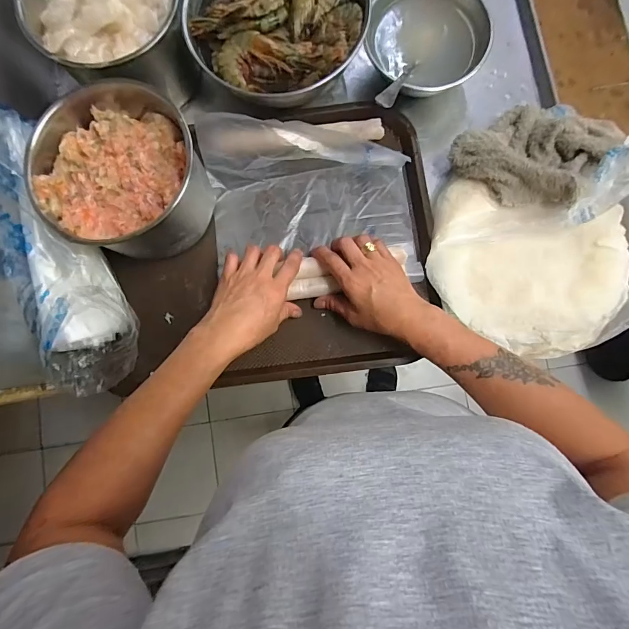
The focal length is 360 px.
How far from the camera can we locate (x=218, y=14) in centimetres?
43.4

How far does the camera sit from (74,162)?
381mm

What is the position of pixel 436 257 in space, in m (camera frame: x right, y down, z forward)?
(0.145, -0.068, 0.428)

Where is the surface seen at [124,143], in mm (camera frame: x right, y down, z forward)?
(-206, -186, 388)

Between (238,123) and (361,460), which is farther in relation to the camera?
(238,123)

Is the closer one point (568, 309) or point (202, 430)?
point (568, 309)

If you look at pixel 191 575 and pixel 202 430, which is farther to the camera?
pixel 202 430

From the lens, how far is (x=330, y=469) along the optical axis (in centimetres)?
22.0

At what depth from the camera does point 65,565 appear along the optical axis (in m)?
0.23

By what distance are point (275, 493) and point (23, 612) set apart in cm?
14.9

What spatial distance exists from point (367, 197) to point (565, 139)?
238 millimetres

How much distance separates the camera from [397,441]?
9.14 inches

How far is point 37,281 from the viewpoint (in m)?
0.40

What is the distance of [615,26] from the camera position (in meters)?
1.52

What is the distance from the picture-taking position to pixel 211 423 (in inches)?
51.88

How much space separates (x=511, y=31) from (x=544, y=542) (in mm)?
620

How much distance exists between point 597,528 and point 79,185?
0.52 meters

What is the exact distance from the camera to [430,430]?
24.0 cm

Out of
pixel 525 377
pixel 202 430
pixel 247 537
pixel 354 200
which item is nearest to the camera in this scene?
pixel 247 537

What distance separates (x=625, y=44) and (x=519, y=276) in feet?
6.05

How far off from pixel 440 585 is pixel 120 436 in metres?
0.27

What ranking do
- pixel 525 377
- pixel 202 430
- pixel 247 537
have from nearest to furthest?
1. pixel 247 537
2. pixel 525 377
3. pixel 202 430

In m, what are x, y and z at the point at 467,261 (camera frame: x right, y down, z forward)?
(0.185, -0.064, 0.433)
